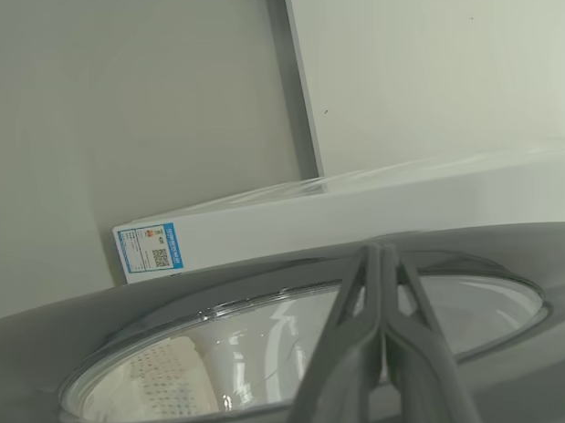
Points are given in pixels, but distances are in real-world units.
Point column 450, row 28 to point column 93, row 2, how far? Tell me briefly.
Answer: I get 690 mm.
Point column 57, row 291 to point column 206, row 48, how far? Tell me briefly.
Answer: I get 569 mm.
Point column 71, row 56 to point column 250, row 248, how far? Tell me briefly.
Answer: I get 395 mm.
